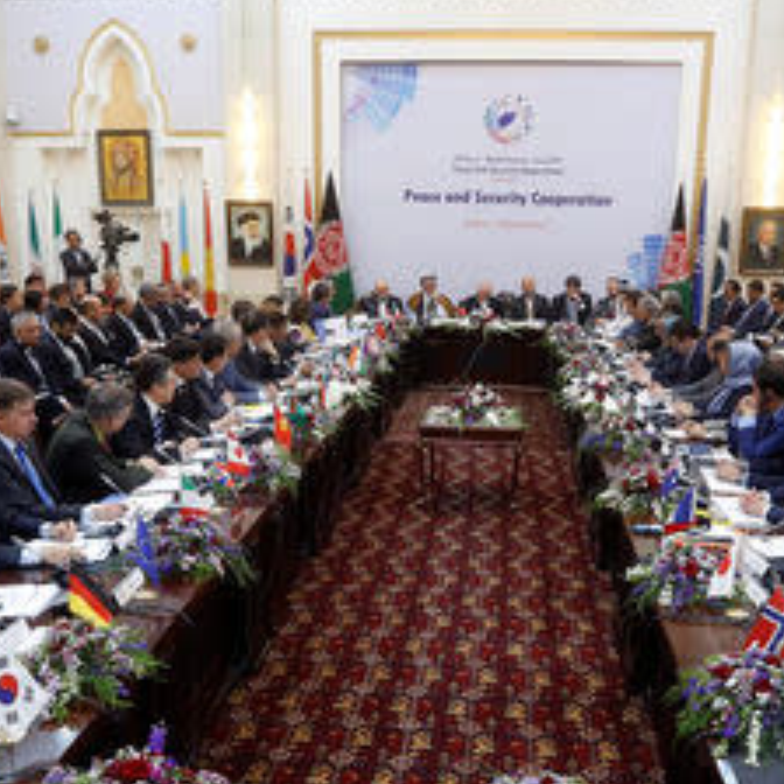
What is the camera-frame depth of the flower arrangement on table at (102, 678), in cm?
250.8
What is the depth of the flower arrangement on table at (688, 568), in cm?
328.9
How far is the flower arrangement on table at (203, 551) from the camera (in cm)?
342.7
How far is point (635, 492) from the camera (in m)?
4.492
